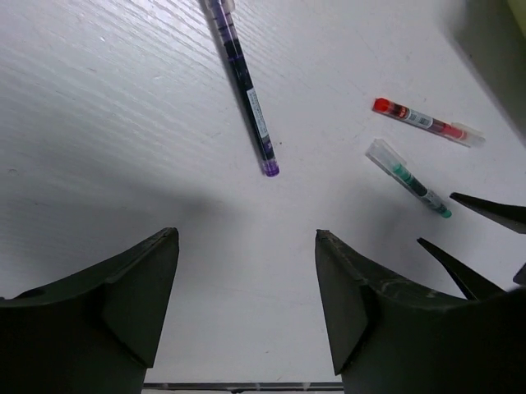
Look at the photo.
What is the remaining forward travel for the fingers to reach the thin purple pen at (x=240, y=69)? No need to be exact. Looks like 8cm.
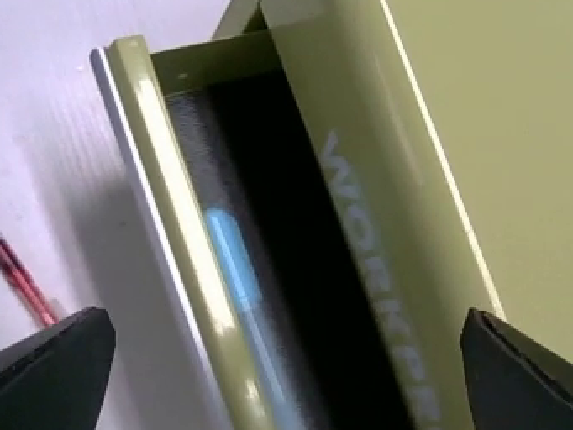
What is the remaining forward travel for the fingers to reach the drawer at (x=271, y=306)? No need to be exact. Looks like 9cm.
